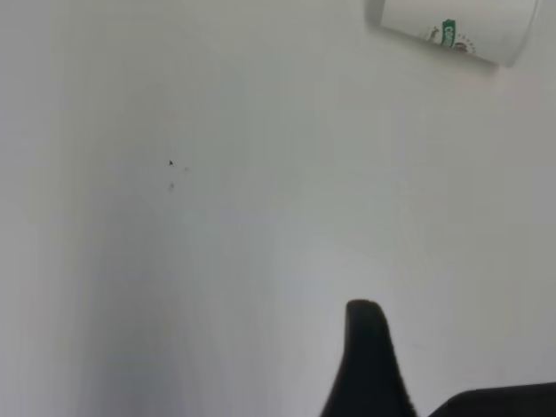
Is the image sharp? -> No, the image looks soft and slightly blurry.
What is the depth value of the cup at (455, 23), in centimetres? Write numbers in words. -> Forty-seven centimetres.
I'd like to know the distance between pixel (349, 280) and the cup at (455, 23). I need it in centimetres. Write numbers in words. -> Twenty-four centimetres.
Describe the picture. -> A white cylindrical object with a green and dark printed design lies at the top right of a mostly bare, pale surface, with dark gripper fingers at the bottom right.
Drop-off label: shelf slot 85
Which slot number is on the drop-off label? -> The drop-off label gives slot 85.
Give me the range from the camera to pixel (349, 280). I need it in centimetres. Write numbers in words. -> Forty-seven centimetres.
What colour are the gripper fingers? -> The gripper fingers are black.
